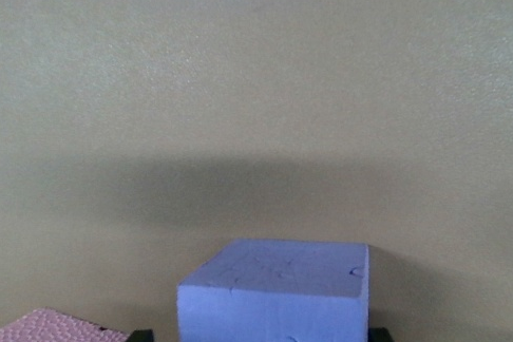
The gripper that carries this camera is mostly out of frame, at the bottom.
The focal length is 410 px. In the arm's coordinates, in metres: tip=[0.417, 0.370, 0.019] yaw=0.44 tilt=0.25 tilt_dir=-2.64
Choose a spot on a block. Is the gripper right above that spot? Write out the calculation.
Block: pixel (271, 337)
Where the gripper would land: (261, 338)
Error right in the image: about 0.014 m
Error up in the image: about 0.019 m
Image right, in the arm's axes = (cos(yaw), sin(yaw)) = (cos(0.44), sin(0.44)) = (0.905, 0.426)
Image up, in the arm's axes = (-sin(yaw), cos(yaw)) = (-0.426, 0.905)
Move = error right * image right + error up * image up = 0.014 * (0.905, 0.426) + 0.019 * (-0.426, 0.905) = (0.005, 0.023) m
New position = tip + move = (0.417, 0.370) + (0.005, 0.023) = (0.422, 0.393) m
Distance to move = sqrt(0.005^2 + 0.023^2) = 0.024 m
Lined up (within 0.02 m)? 0.024 >= 0.02, so no
